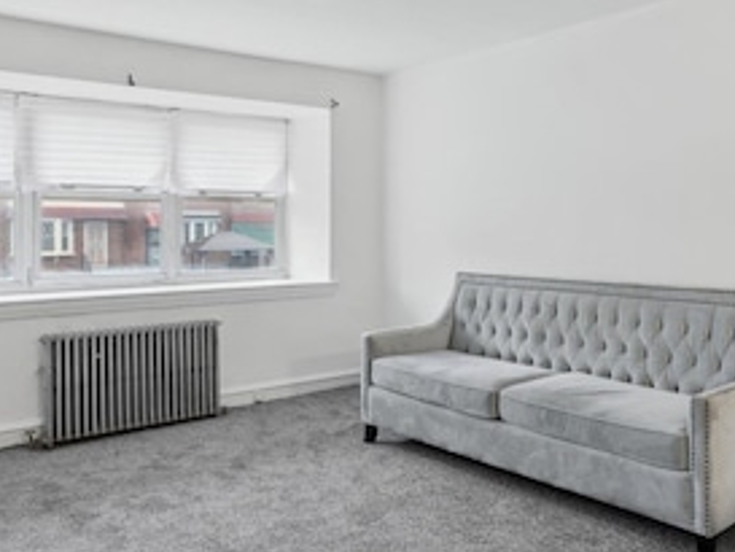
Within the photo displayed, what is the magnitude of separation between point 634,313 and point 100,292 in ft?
10.9

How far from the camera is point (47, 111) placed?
5.04 m

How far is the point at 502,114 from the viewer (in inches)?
195

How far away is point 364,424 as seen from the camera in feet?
15.0

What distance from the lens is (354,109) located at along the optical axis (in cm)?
590

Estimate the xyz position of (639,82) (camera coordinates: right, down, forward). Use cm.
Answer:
(152, -108, 406)

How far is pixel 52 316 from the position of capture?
476cm

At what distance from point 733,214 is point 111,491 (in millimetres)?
3322

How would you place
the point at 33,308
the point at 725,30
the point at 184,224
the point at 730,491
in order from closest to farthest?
the point at 730,491 < the point at 725,30 < the point at 33,308 < the point at 184,224

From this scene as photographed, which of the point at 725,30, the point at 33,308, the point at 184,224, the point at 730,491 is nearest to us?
the point at 730,491

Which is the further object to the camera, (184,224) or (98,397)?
(184,224)

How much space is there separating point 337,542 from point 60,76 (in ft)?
10.6

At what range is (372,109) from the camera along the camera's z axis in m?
5.99

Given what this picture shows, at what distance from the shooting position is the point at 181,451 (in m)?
4.45

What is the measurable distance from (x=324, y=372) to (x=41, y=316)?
201cm

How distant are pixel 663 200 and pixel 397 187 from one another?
2392 millimetres

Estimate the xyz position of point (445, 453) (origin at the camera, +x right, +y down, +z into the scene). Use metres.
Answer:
(0.46, 0.99, 4.28)

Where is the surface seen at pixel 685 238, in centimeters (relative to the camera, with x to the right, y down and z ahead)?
(168, -20, 386)

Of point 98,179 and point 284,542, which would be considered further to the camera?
point 98,179

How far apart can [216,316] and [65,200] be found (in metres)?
1.22

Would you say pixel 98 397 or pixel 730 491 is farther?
pixel 98 397

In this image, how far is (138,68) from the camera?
497 cm

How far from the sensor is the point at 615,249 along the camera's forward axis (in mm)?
4227
